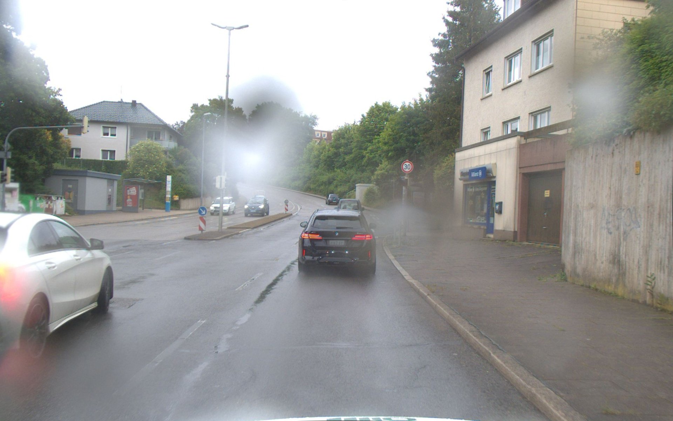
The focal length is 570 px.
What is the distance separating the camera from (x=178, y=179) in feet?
201

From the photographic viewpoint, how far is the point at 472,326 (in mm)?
6933

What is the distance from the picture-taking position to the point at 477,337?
649cm

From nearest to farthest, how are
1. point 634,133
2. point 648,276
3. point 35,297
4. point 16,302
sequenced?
point 16,302, point 35,297, point 648,276, point 634,133

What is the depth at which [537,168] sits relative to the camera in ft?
61.7

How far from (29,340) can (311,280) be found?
764 cm

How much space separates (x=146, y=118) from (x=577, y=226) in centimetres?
6855

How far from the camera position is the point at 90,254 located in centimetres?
719

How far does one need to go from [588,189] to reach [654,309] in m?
3.46

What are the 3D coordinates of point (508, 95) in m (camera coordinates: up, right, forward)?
(4.76, 7.46, 25.44)

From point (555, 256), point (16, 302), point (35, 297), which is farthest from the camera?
point (555, 256)

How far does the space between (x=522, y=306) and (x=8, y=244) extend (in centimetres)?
661

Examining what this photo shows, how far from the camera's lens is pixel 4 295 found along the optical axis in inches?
189

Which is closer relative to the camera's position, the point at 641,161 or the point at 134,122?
the point at 641,161

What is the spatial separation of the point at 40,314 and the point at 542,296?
725cm

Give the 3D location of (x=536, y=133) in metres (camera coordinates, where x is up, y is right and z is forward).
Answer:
(2.36, 6.58, 19.14)

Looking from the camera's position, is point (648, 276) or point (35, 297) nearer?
point (35, 297)

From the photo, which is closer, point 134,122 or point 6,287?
point 6,287

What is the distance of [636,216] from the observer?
932 centimetres

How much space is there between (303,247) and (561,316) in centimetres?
621

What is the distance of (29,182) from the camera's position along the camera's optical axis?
4198cm

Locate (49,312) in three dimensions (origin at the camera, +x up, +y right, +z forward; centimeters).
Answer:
(-101, -295, 572)

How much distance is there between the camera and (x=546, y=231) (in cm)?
1841
